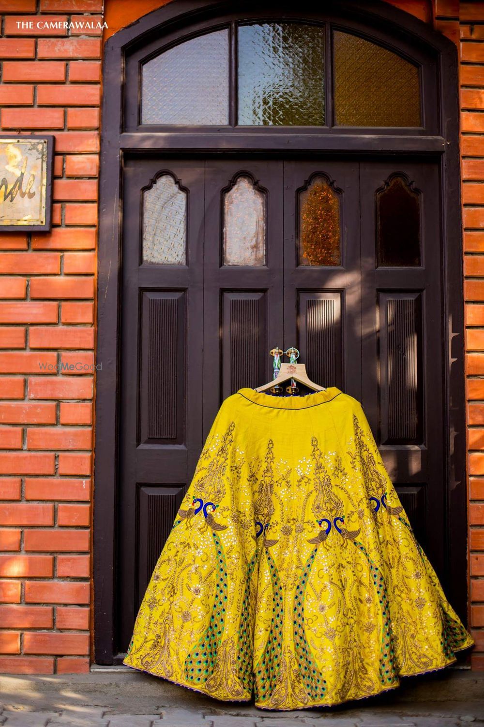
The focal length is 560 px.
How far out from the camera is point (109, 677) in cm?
242

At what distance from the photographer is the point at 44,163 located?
254cm

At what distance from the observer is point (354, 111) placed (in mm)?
2713

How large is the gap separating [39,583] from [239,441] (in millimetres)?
1095

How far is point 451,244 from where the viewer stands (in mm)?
2611

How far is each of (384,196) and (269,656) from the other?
2.10m

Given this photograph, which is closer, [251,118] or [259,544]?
[259,544]

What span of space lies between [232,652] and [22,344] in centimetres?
157

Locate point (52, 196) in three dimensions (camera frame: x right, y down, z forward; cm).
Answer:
(-86, -76, 255)

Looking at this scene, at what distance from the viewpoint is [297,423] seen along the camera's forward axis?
2375mm

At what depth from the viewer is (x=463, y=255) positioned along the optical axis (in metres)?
2.59

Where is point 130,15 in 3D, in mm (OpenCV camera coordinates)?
(-525, -1636, 2633)

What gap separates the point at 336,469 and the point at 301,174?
1.41 meters

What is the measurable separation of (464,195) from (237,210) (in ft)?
3.48

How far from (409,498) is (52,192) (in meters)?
2.17

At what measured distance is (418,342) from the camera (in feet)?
8.83

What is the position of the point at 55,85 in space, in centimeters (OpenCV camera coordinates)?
(-86, -128, 258)

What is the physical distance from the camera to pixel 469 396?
8.38 feet

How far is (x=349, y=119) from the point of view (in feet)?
8.89

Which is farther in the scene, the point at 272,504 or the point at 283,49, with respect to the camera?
the point at 283,49

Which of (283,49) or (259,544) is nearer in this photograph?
(259,544)
